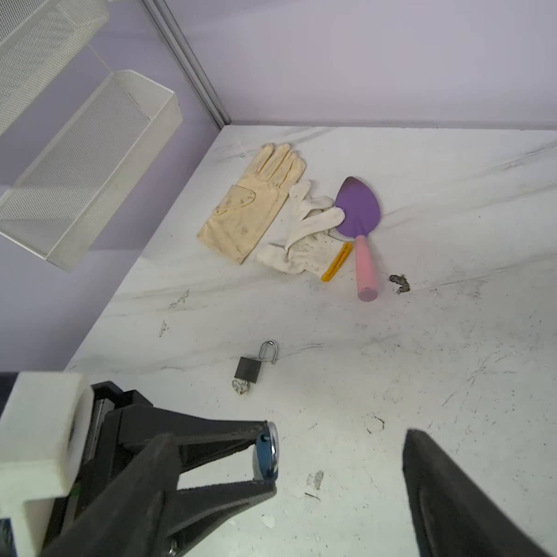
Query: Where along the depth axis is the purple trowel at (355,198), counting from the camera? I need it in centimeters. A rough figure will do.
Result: 50 cm, roughly.
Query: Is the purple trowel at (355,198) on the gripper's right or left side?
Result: Right for the purple trowel at (355,198).
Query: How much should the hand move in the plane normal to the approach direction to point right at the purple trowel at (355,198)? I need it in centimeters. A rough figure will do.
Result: Go 12 cm to the right and 4 cm down.
